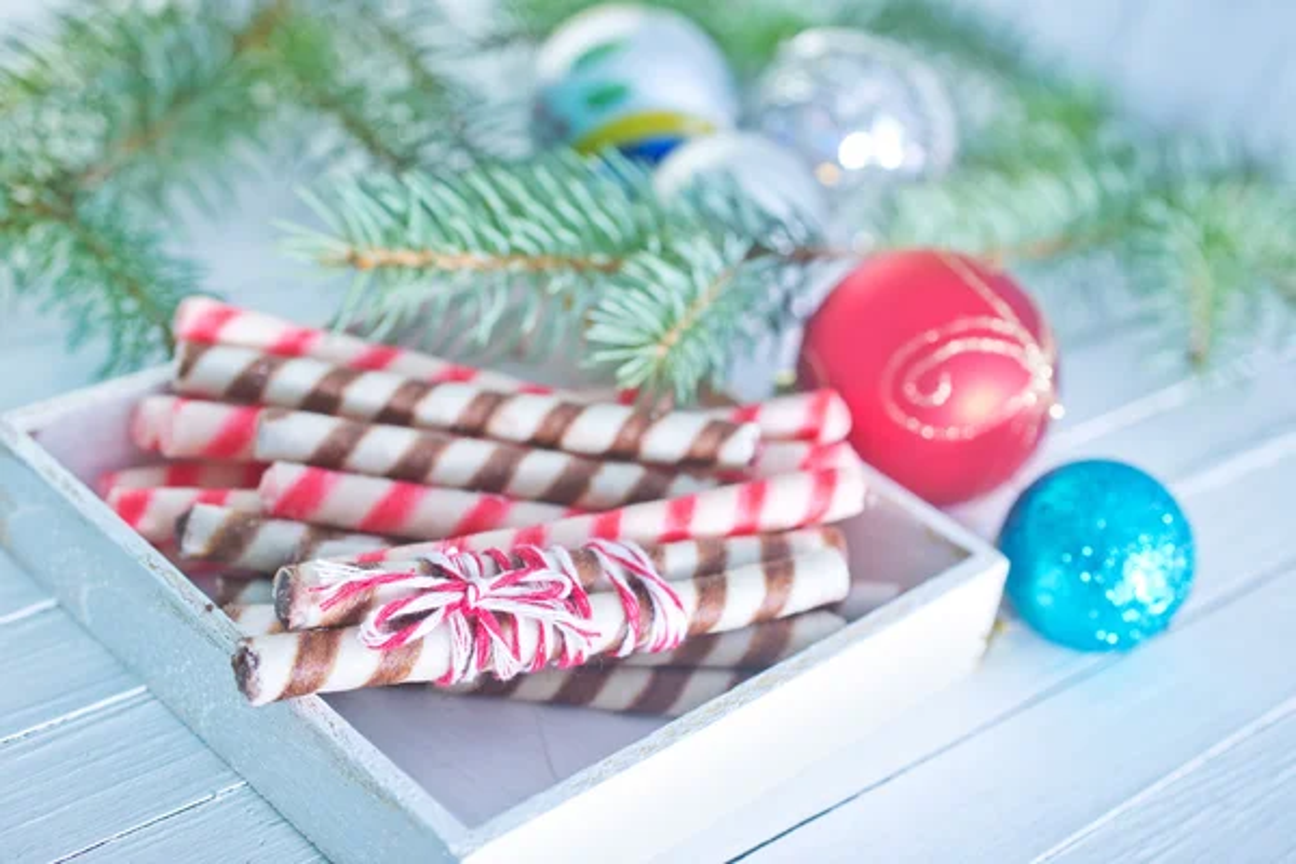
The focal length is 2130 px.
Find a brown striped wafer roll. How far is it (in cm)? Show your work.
Pixel: (605, 623)
Endpoints: (238, 679), (847, 579)
Span in the image = √((847 − 238)² + (679 − 579)²) = 617 px
True span ≈ 11.7 cm
Distance from the camera = focal length × true span ÷ span in the image = 2130 × 11.7 ÷ 617 = 40.4 cm
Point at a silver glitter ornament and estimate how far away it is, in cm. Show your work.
Pixel: (858, 109)
Endpoints: (763, 76), (957, 145)
Span in the image = √((957 − 763)² + (145 − 76)²) = 206 px
True span ≈ 5.8 cm
Distance from the camera = focal length × true span ÷ span in the image = 2130 × 5.8 ÷ 206 = 60.0 cm
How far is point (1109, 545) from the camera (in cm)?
46.9
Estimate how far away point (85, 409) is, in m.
0.472
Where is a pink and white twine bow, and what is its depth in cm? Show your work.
Pixel: (515, 605)
Endpoints: (325, 605), (683, 610)
Span in the image = √((683 − 325)² + (610 − 605)²) = 358 px
True span ≈ 6.9 cm
Distance from the camera = focal length × true span ÷ span in the image = 2130 × 6.9 ÷ 358 = 41.1 cm
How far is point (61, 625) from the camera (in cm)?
46.2
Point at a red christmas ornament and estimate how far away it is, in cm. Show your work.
Pixel: (936, 370)
Endpoints: (849, 275), (1020, 465)
Span in the image = √((1020 − 849)² + (465 − 275)²) = 256 px
True span ≈ 5.9 cm
Distance from the camera = focal length × true span ÷ span in the image = 2130 × 5.9 ÷ 256 = 49.1 cm
